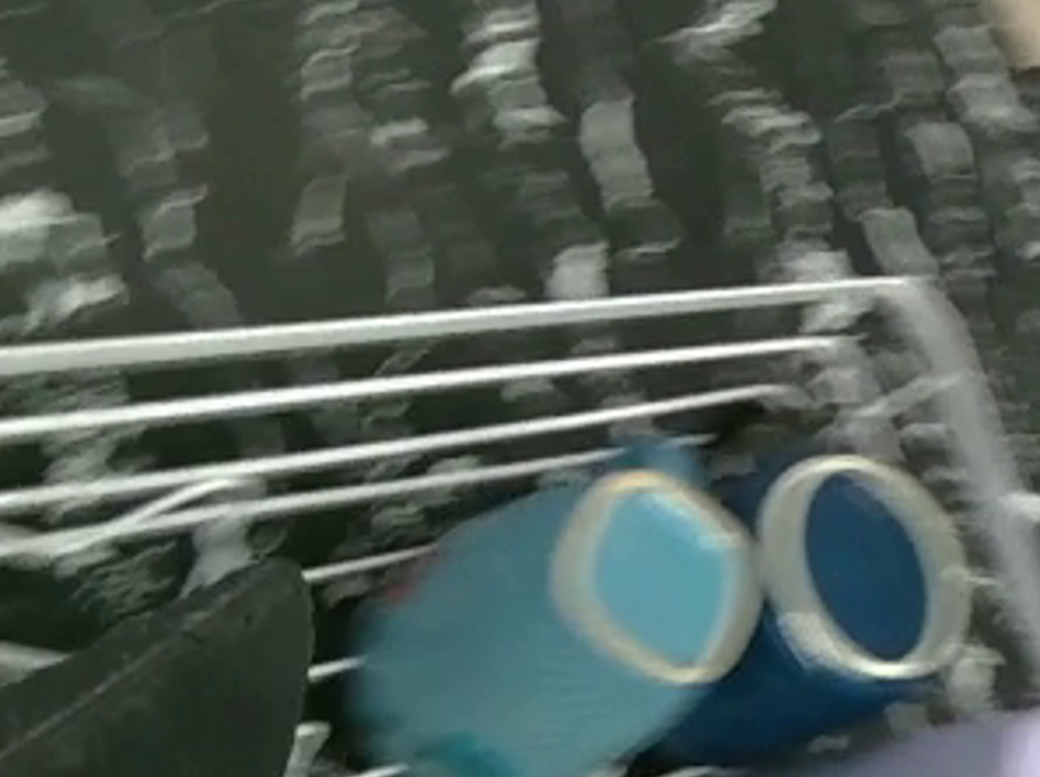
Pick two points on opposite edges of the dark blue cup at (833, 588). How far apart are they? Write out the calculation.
True size ~ 8.9 cm
Edge pixels: (804, 744), (858, 455)
Size in the image = sqrt((858 - 804)**2 + (744 - 455)**2) = 294 px
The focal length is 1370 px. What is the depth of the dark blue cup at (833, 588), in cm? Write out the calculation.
Distance from the camera = focal length * true size / size in the image = 1370 * 8.9 / 294 = 41.5 cm
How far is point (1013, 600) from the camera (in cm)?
58.7
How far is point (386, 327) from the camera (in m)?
0.337
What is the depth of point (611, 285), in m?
0.524
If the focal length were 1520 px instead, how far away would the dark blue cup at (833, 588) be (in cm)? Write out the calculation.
Distance from the camera = focal length * true size / size in the image = 1520 * 8.9 / 294 = 46.0 cm
